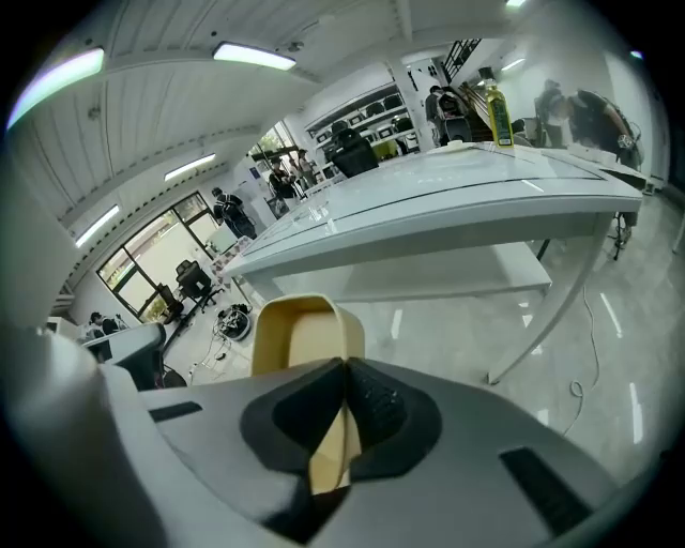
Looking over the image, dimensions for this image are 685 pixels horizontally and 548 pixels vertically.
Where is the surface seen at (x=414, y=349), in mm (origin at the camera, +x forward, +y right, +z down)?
(793, 379, 389)

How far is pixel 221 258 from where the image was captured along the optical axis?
1.601m

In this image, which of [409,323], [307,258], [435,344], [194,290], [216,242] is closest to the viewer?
[307,258]

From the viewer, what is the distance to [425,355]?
74.1cm

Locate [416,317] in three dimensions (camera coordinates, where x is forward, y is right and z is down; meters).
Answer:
(0.930, 0.443, 0.245)

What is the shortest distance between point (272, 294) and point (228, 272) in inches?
5.55

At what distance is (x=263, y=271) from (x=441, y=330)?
0.912 metres

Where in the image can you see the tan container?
[305, 333]

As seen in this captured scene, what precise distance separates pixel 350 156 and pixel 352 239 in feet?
5.059

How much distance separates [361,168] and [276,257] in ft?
4.952

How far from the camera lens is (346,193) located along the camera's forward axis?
37.8cm

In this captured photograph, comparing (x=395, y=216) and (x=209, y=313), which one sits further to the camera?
(x=209, y=313)

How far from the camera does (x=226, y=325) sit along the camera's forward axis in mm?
1574

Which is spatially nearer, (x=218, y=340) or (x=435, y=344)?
(x=435, y=344)

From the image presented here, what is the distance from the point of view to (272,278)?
0.341 metres

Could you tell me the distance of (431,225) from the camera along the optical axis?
0.136 metres

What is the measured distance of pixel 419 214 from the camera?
142 millimetres

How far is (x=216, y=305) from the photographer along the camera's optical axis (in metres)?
2.736
